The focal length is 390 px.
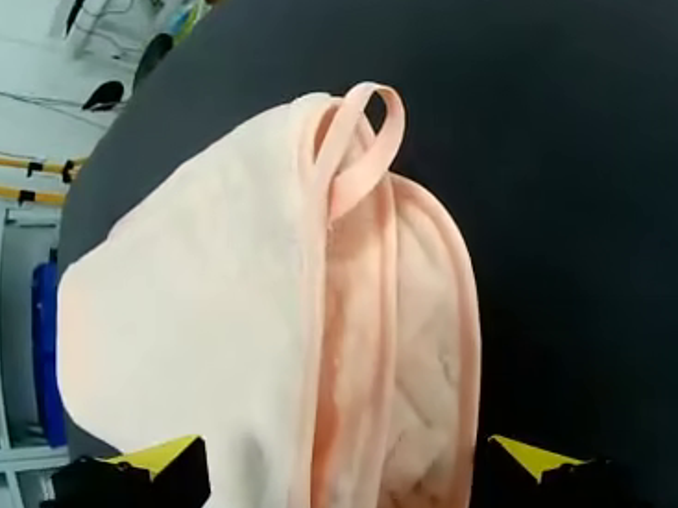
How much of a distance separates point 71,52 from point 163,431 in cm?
266.5

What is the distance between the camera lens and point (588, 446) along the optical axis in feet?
0.261

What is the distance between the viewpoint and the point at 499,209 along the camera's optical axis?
10.8 cm

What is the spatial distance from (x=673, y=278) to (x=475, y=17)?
10.9 cm

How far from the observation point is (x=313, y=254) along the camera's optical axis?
9.9 cm

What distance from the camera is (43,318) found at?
1449 millimetres

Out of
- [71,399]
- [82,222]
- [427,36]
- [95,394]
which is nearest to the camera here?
[427,36]

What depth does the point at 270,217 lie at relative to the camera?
0.120 metres

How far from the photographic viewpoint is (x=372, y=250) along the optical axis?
0.327 ft

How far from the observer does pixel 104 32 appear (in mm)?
1904

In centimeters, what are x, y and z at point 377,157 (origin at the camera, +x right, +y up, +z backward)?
(1.0, 2.5, -9.9)

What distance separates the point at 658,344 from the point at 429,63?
11.9cm

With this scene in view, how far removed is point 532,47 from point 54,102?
8.395 ft

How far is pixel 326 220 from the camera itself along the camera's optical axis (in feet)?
0.329

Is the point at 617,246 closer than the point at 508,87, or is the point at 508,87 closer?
the point at 617,246

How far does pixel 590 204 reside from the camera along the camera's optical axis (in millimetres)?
90

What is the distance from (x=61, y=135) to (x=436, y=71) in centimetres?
245.3

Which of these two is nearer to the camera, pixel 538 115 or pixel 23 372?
pixel 538 115

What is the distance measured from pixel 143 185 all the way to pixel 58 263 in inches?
20.75

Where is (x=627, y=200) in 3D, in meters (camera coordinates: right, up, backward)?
(0.076, 0.017, -0.083)

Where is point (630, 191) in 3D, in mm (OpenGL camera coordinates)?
(77, 20, -82)

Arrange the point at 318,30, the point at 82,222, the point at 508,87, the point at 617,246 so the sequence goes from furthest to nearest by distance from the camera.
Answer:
the point at 82,222
the point at 318,30
the point at 508,87
the point at 617,246
